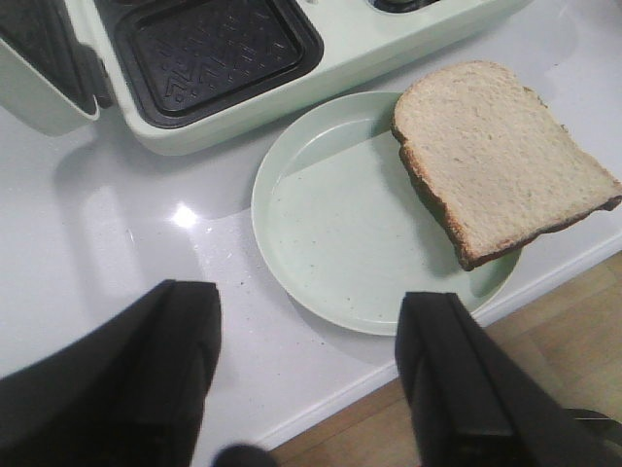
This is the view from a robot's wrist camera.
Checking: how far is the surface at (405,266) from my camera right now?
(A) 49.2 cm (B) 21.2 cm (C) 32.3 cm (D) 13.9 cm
C
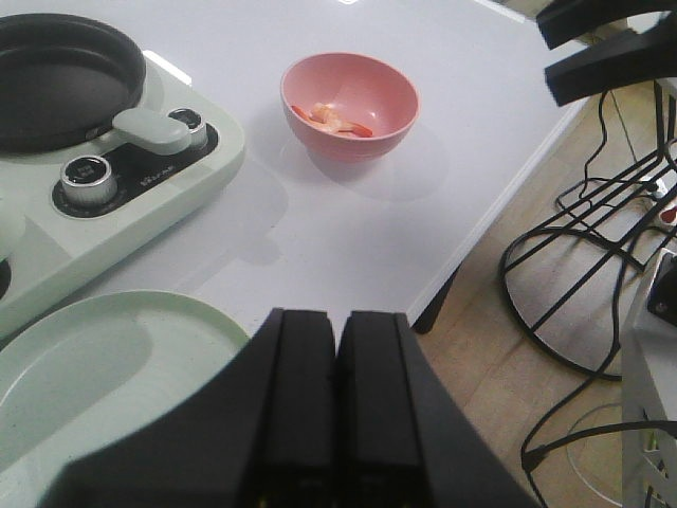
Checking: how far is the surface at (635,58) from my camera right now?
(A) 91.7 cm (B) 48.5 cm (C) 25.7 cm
C
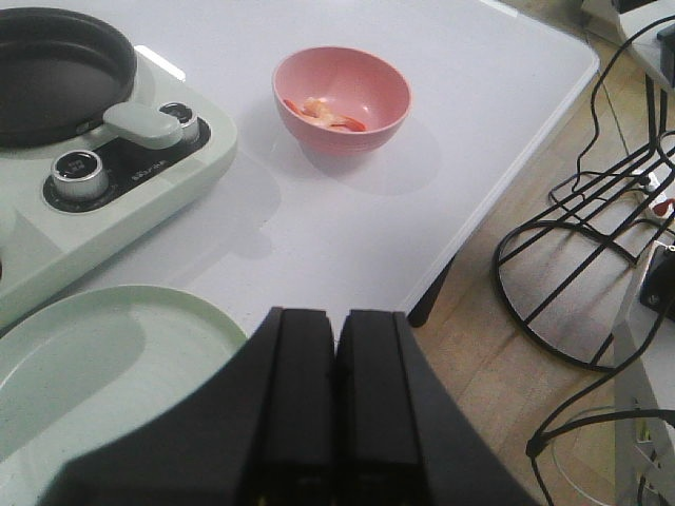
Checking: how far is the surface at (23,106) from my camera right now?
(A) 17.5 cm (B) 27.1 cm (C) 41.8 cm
C
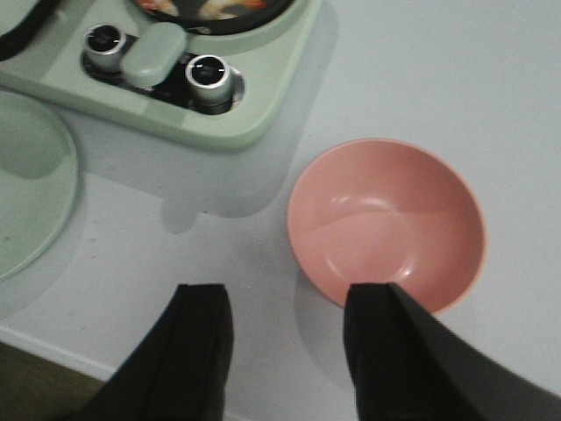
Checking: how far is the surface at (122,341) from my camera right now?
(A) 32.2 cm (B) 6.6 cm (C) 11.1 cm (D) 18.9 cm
A
